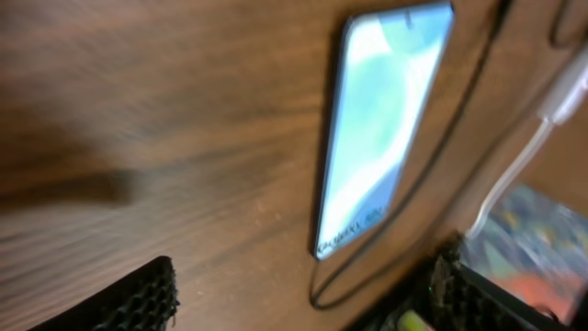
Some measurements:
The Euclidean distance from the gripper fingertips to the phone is 4.2 in.
